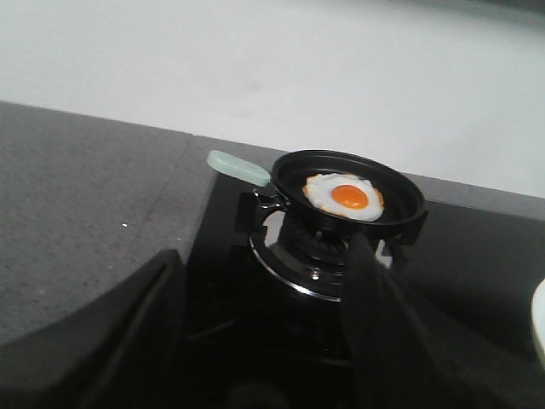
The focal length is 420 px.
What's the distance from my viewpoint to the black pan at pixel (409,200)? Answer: 46.0 centimeters
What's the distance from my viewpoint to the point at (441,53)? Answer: 64.2 centimeters
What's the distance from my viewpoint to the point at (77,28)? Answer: 63.2 centimeters
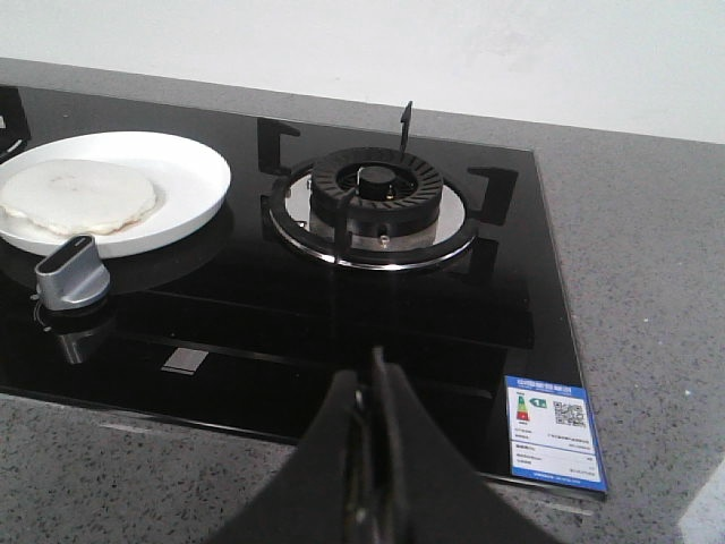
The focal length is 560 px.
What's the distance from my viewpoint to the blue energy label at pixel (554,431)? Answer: 30.2 centimeters
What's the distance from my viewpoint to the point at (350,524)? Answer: 6.6 centimeters
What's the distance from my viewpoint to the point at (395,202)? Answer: 43.5 centimeters
